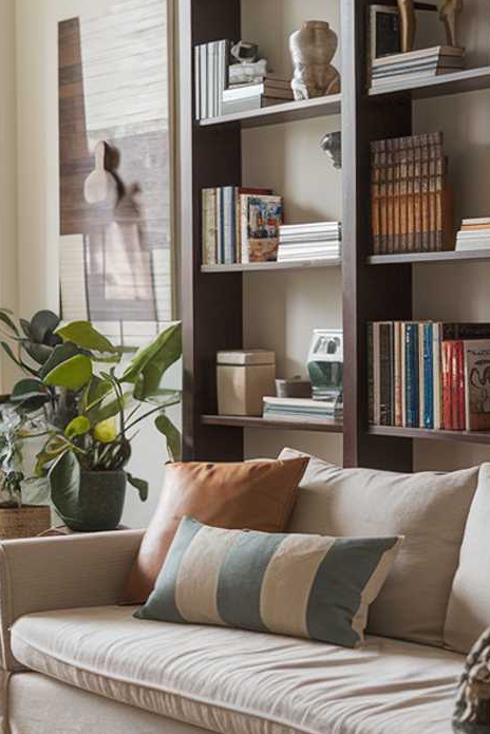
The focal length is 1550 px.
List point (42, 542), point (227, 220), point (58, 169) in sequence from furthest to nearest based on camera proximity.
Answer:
1. point (58, 169)
2. point (227, 220)
3. point (42, 542)

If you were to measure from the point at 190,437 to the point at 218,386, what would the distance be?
0.19 m

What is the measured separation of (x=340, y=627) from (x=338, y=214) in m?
1.81

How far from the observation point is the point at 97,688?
10.8ft

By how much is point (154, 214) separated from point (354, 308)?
135 centimetres

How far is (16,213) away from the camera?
246 inches

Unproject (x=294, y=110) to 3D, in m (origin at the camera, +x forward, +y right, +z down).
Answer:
(4.53, 0.14, -0.75)

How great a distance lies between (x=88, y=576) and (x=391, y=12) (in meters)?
1.75

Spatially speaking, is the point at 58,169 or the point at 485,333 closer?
the point at 485,333

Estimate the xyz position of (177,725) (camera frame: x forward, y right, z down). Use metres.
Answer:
(3.13, -0.14, 0.72)

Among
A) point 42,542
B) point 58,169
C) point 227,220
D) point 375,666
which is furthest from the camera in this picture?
point 58,169

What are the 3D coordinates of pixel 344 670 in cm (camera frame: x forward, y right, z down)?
(297, 19, 58)

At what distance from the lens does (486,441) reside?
153 inches

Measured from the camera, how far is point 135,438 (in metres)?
5.57

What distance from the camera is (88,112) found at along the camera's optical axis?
5.73 m

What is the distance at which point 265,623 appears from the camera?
328 cm

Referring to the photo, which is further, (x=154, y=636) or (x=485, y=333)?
(x=485, y=333)

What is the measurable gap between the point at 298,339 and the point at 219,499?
127 cm

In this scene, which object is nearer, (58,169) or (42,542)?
(42,542)

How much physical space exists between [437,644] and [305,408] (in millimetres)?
1397

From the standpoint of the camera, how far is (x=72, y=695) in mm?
3429

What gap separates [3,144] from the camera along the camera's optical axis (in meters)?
6.21

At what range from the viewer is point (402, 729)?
2601 mm
